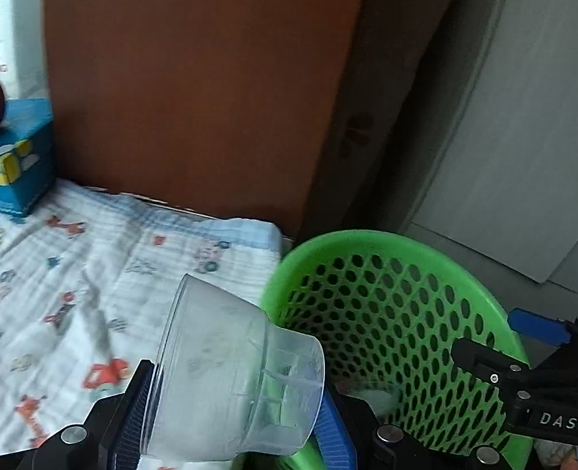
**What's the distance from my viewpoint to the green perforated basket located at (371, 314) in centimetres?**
About 39.1 centimeters.

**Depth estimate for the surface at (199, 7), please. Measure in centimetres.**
Approximately 24.1 centimeters.

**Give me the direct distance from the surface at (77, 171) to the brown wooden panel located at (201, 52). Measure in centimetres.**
Best guess: 21.6 centimeters.

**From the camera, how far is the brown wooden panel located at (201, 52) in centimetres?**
About 26.8 centimeters.

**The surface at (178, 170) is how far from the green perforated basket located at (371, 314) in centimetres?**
About 26.6 centimeters apart.

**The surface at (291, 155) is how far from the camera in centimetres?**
Somewhere near 32.3 centimeters.

